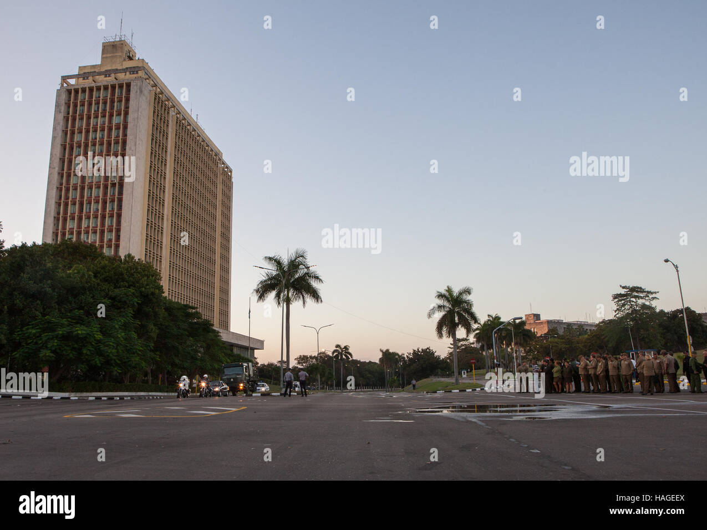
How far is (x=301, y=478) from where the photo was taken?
5568mm

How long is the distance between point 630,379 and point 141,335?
37.2m

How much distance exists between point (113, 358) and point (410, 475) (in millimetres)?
33153

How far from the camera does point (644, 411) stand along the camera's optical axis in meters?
13.9

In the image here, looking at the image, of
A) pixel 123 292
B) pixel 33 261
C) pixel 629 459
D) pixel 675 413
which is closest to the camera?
pixel 629 459

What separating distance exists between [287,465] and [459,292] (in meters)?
55.9

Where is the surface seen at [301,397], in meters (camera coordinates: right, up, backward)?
(-3.41, -8.75, -34.86)

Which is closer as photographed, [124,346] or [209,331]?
[124,346]

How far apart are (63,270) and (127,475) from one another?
3892 centimetres

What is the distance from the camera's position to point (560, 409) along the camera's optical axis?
15444mm

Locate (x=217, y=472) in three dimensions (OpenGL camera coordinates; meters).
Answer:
(-1.54, -2.34, -5.95)

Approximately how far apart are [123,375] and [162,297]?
7.82 meters

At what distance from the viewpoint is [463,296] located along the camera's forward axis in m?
60.5

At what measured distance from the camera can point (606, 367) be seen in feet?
85.6

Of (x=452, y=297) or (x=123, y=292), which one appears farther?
(x=452, y=297)

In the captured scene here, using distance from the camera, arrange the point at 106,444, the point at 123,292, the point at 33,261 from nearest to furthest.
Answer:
the point at 106,444, the point at 33,261, the point at 123,292

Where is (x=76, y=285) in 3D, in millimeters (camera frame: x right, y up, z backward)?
(-18740, -1370, -35556)

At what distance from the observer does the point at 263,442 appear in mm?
8838

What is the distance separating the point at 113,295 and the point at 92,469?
3698 centimetres

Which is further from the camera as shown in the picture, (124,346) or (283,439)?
(124,346)

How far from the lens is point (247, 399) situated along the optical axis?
3096 centimetres

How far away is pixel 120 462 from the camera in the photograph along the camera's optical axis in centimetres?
654
